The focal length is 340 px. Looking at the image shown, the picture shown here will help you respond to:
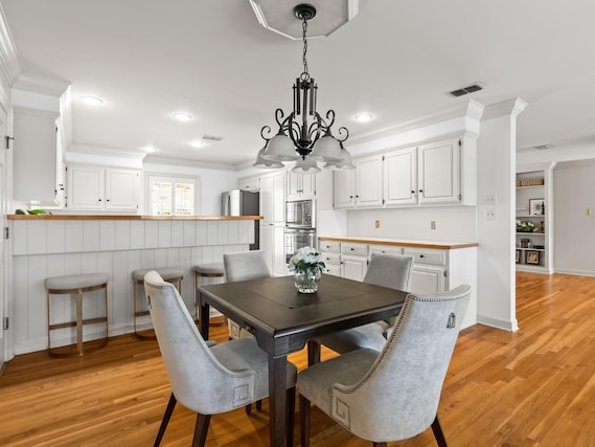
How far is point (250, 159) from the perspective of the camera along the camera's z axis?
20.9 feet

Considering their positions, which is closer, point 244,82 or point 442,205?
point 244,82

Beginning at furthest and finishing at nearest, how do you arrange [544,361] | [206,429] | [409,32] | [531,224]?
[531,224], [544,361], [409,32], [206,429]

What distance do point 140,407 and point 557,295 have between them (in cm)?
531

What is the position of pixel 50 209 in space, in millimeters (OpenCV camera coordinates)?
(-3584, -197, 4970)

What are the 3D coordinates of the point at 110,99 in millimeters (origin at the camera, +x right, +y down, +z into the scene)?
(-1819, -1200, 3317)

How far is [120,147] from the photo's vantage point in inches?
211

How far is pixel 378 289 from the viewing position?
2139 millimetres

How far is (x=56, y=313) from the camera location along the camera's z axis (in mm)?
3003

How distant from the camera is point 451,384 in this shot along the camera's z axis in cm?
230

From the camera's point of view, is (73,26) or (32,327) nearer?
(73,26)

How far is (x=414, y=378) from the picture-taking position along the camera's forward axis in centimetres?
122

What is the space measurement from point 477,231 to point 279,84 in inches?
101

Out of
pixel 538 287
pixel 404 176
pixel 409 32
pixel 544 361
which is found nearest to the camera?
pixel 409 32

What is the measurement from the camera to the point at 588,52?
2.38 m

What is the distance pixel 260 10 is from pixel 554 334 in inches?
148

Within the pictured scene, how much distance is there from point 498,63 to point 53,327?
415 centimetres

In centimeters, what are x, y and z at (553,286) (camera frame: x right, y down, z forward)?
(406, 99, 530)

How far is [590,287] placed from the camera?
17.0ft

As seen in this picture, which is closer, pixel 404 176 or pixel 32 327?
pixel 32 327

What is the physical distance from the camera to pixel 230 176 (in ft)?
23.4

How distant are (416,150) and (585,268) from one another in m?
4.83

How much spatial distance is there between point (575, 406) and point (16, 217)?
13.6 feet
